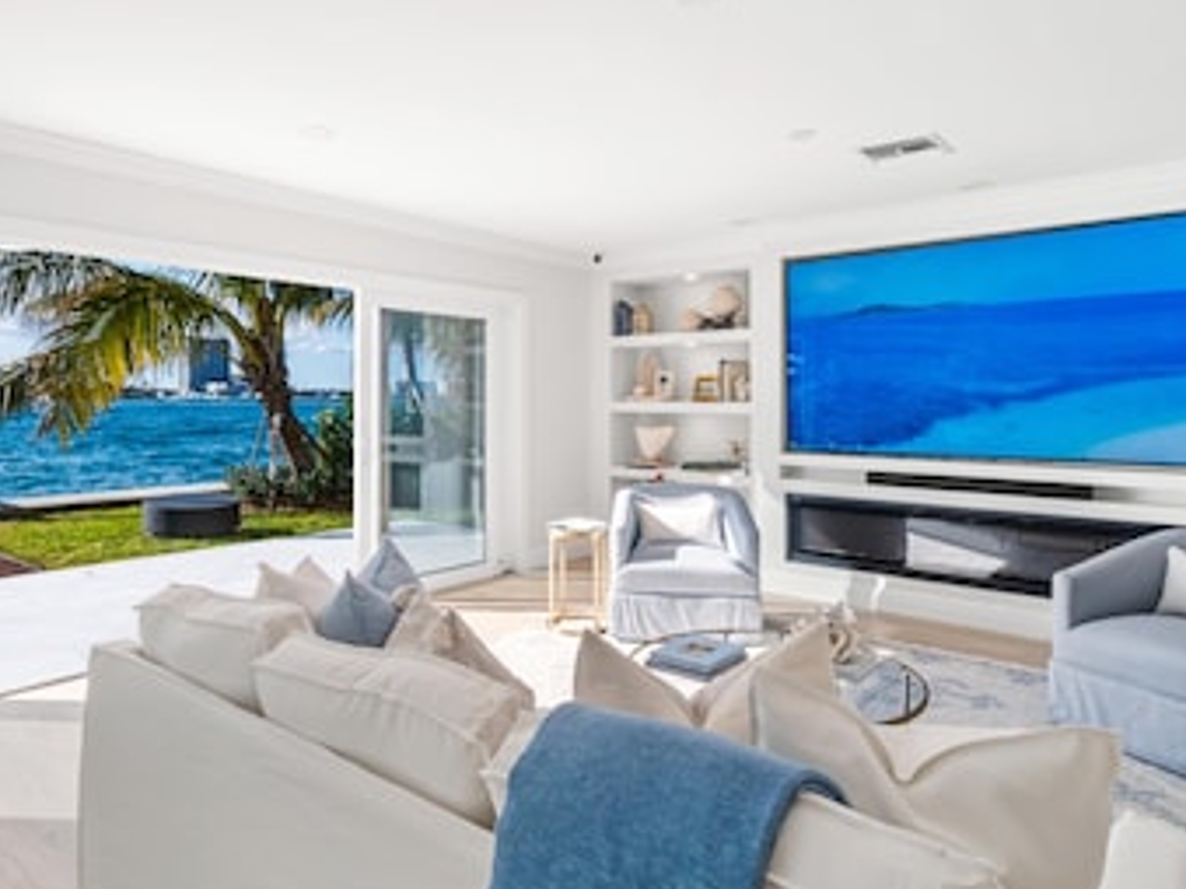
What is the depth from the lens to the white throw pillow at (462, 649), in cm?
183.4
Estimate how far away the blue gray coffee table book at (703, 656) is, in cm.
321.5
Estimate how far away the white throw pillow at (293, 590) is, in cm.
226.4
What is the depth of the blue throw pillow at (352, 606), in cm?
198.7
